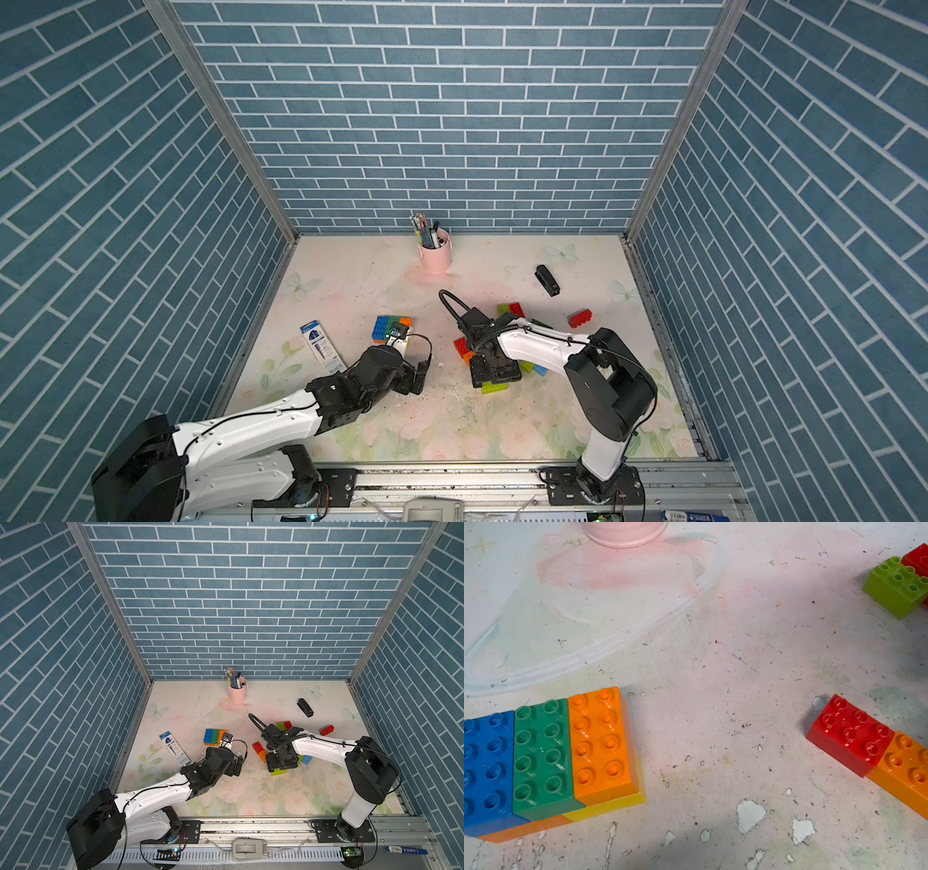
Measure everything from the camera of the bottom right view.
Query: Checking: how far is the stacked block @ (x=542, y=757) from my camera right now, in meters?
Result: Maybe 0.173 m.
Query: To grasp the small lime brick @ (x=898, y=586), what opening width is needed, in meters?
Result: I'd say 0.050 m.
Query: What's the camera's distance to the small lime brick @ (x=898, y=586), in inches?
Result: I'd say 10.3 in.
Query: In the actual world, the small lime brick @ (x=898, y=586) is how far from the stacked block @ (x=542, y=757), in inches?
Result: About 11.9 in.
